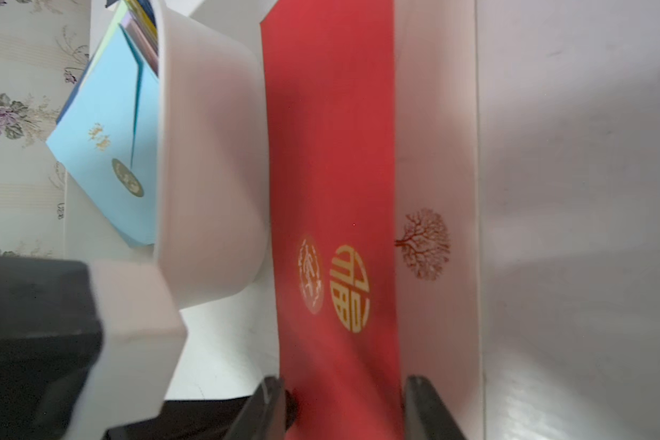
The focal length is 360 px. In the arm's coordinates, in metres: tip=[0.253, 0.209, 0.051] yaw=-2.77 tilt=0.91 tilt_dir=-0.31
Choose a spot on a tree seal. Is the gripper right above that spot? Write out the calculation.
Tree seal: at (426, 245)
Going straight down, the gripper lands at: (433, 350)
Offset right in the picture ≈ -0.002 m
Offset up in the picture ≈ 0.035 m
Picture right, in the arm's axes = (cos(yaw), sin(yaw)) = (cos(-2.77), sin(-2.77)) = (-0.932, -0.363)
Picture up, in the arm's axes = (-sin(yaw), cos(yaw)) = (0.363, -0.932)
Move = offset right × picture right + offset up × picture up = -0.002 × (-0.932, -0.363) + 0.035 × (0.363, -0.932) = (0.015, -0.032) m
New position = tip + move = (0.253, 0.209) + (0.015, -0.032) = (0.268, 0.177) m
Length of the move = √(0.015² + (-0.032)²) = 0.035 m
Lined up (within 0.02 m)? 0.035 ≥ 0.02, so no
